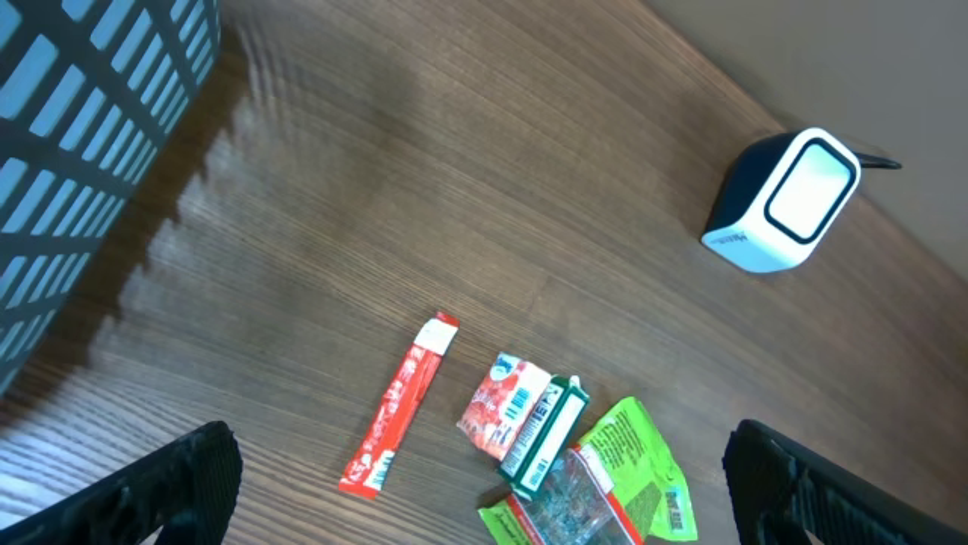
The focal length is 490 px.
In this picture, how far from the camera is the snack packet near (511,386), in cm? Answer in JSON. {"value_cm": 37.2}
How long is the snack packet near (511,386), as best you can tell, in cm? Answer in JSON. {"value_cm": 7.4}
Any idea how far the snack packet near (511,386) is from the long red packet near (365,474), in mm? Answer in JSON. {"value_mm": 131}
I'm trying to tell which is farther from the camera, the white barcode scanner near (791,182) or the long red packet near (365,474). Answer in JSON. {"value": "white barcode scanner"}
